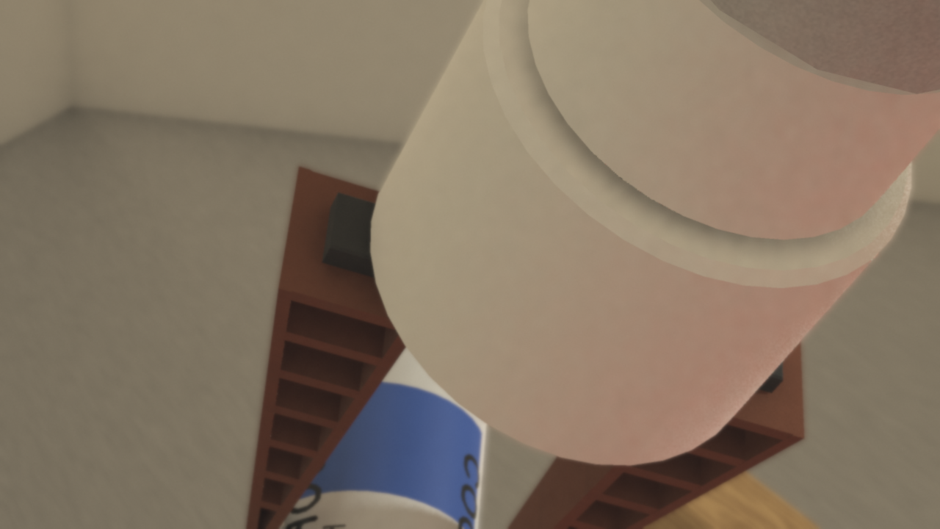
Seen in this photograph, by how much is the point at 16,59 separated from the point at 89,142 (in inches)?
8.98

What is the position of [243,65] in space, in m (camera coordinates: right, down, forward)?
(-0.486, -0.427, 4.285)

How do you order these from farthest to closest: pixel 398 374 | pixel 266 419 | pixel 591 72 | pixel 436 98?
pixel 398 374 → pixel 266 419 → pixel 436 98 → pixel 591 72

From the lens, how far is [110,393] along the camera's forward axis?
2993mm

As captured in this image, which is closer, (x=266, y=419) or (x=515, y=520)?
(x=266, y=419)

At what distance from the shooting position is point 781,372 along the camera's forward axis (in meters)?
0.404

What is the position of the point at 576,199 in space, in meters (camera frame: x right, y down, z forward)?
(0.017, -0.011, 0.324)

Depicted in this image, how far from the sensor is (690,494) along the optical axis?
1.410 feet

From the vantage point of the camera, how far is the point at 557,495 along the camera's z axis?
0.454 m

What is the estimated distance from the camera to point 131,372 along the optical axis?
10.069 ft

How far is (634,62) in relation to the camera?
0.310 m

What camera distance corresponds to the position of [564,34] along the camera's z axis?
32.3cm

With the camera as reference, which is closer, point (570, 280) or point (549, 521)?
point (570, 280)

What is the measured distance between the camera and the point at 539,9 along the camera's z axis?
1.090 feet

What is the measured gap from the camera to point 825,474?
9.188 feet

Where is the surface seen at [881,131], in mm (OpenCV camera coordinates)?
(63, -20, 308)

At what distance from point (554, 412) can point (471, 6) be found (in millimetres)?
3778

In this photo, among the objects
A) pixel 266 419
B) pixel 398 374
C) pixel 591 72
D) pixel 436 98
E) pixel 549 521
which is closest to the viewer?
pixel 591 72

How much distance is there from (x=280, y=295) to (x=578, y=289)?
0.233ft

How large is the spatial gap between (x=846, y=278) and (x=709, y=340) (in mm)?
26

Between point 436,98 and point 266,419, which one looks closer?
point 436,98

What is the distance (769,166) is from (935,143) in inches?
146.18
